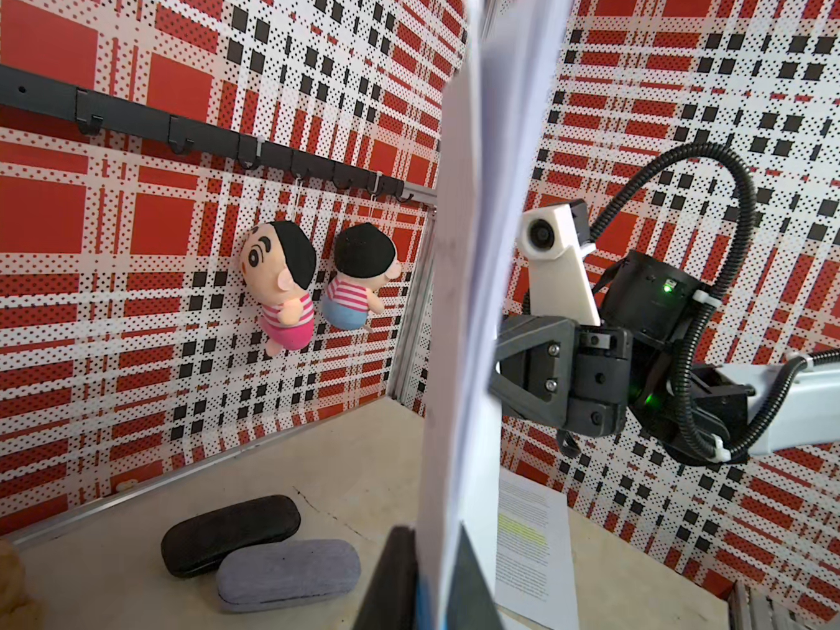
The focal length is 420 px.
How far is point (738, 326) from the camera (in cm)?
67.9
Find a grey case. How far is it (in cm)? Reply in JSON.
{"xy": [299, 571], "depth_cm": 47.6}
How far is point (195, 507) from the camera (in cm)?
56.8
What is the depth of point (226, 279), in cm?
61.9
